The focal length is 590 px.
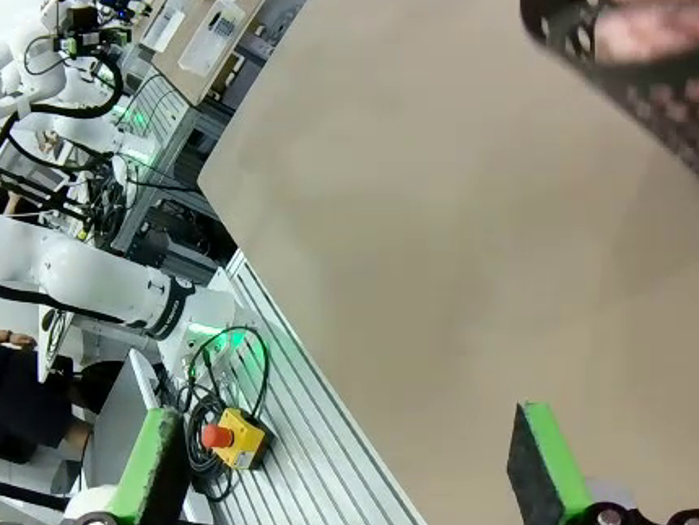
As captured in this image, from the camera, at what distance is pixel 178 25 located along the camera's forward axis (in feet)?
6.789

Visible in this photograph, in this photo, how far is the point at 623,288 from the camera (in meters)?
0.440

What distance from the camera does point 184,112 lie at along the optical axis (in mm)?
1653

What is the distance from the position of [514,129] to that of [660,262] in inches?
9.13

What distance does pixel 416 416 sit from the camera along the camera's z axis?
1.809 ft

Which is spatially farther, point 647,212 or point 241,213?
point 241,213

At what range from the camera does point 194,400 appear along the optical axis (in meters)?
1.105

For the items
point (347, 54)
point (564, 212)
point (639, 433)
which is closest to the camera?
point (639, 433)

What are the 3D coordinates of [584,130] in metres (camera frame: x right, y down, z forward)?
(0.225, -0.125, 0.522)

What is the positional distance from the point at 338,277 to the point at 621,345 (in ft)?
1.236

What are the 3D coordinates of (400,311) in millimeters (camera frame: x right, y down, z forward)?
(54, 52, 621)

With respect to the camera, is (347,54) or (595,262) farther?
(347,54)

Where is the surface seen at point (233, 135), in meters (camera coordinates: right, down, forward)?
(-0.233, -0.255, 1.148)

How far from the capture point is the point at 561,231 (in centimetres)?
50.6

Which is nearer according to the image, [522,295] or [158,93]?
[522,295]

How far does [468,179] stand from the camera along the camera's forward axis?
0.615 m

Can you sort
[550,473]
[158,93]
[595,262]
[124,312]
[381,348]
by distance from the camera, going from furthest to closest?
[158,93] > [124,312] > [381,348] > [595,262] > [550,473]

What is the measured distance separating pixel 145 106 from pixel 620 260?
1939 millimetres

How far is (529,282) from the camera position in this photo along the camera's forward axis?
0.514 m

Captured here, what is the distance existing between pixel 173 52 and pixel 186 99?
400mm

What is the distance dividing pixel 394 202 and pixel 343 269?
0.103 metres

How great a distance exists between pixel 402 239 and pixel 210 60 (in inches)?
52.48

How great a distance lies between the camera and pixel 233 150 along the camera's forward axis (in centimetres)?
112.0
